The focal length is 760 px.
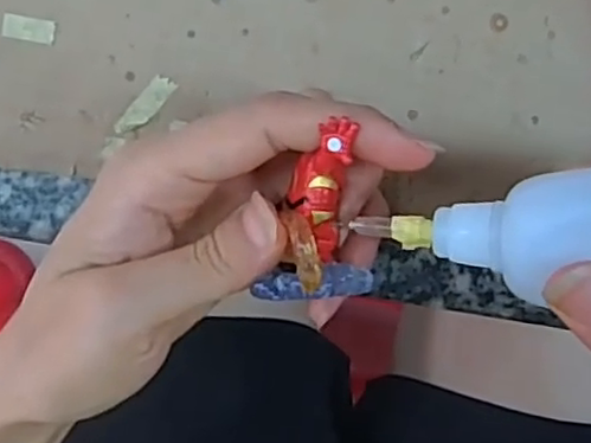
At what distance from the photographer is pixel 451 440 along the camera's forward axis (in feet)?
1.338

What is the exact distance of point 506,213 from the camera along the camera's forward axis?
0.181 metres

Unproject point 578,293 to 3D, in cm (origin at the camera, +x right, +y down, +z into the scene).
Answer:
(6.3, 1.6, 16.6)

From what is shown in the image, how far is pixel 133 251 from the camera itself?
0.213 meters

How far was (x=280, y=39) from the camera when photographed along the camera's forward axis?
0.257m

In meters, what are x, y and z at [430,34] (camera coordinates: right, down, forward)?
(0.047, -0.065, 0.259)

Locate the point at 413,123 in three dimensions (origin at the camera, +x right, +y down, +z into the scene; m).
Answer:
(0.041, -0.034, 0.261)

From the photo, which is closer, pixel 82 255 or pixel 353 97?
pixel 82 255

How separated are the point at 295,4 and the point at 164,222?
9.2 cm

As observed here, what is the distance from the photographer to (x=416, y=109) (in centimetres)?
26.1

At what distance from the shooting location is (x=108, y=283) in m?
0.204

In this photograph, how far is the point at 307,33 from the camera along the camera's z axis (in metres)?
0.257

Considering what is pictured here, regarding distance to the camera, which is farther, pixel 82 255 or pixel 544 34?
pixel 544 34

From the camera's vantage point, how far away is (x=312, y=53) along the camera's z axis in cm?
25.8

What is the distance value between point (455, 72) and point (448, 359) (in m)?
0.203

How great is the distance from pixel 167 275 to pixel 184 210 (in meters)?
0.019

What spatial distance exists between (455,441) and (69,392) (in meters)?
0.250

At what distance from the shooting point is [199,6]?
25.5 centimetres

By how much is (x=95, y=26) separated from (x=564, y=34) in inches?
6.41

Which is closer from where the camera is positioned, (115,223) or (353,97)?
(115,223)

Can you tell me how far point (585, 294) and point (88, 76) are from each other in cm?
17.3
